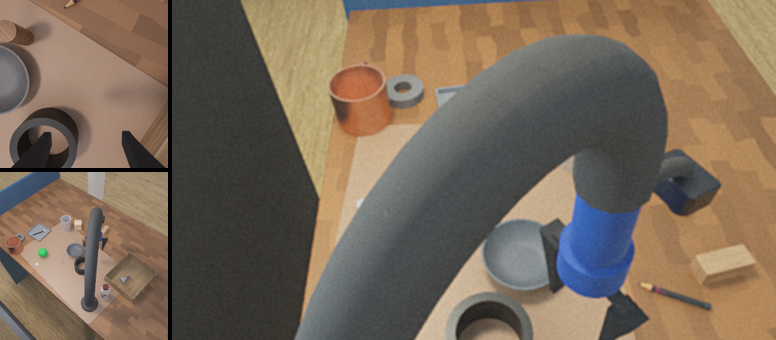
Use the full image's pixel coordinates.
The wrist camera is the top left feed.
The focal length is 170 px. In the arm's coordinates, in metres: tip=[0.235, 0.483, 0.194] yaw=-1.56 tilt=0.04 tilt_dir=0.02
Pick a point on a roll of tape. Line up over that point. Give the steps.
Roll of tape: pixel (52, 120)
Where the gripper would land: (86, 100)
Error right in the image ~ -0.048 m
Error up in the image ~ -0.016 m
Image right, in the arm's axes = (cos(yaw), sin(yaw)) = (cos(-1.56), sin(-1.56)) = (0.011, -1.000)
Image up, in the arm's axes = (-sin(yaw), cos(yaw)) = (1.000, 0.011)
Move = error right * image right + error up * image up = -0.048 * (0.011, -1.000) + (-0.016) * (1.000, 0.011) = (-0.017, 0.048) m
Target = tip + move = (0.235, 0.483) + (-0.017, 0.048) = (0.218, 0.531) m
Length of the move = sqrt((-0.017)**2 + 0.048**2) = 0.051 m
Lined up before moving (within 0.02 m)? 0.051 >= 0.02, so no
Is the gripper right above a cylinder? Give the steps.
Cylinder: pixel (13, 33)
Where the gripper would land: (86, 100)
Error right in the image ~ -0.086 m
Error up in the image ~ 0.100 m
Image right, in the arm's axes = (cos(yaw), sin(yaw)) = (cos(-1.56), sin(-1.56)) = (0.011, -1.000)
Image up, in the arm's axes = (-sin(yaw), cos(yaw)) = (1.000, 0.011)
Move = error right * image right + error up * image up = -0.086 * (0.011, -1.000) + 0.100 * (1.000, 0.011) = (0.099, 0.087) m
Target = tip + move = (0.235, 0.483) + (0.099, 0.087) = (0.334, 0.570) m
Length of the move = sqrt(0.099**2 + 0.087**2) = 0.132 m
Lined up (within 0.02 m)? 0.132 >= 0.02, so no
